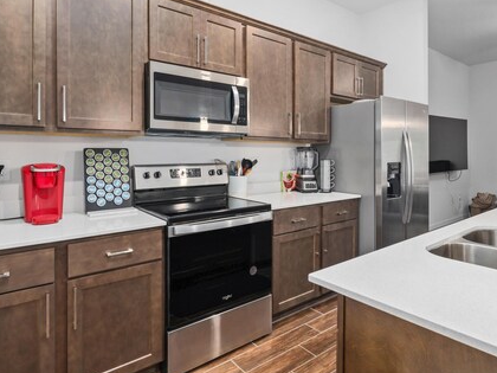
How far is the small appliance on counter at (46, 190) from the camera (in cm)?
177.6
